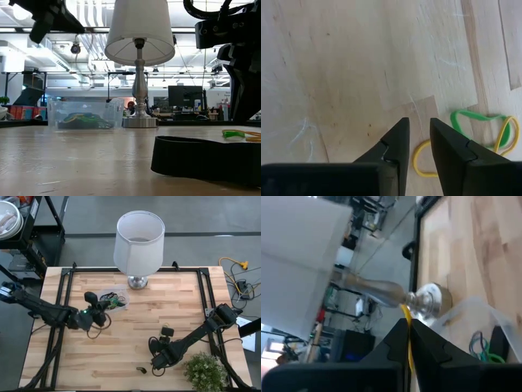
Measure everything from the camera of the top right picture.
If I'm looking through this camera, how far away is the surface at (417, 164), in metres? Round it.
I'd say 0.14 metres.

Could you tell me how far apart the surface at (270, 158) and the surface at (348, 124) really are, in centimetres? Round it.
Close to 5 centimetres.

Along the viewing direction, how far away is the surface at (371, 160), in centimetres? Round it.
About 6 centimetres from the camera.

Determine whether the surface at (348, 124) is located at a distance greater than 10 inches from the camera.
nope

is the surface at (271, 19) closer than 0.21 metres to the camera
yep

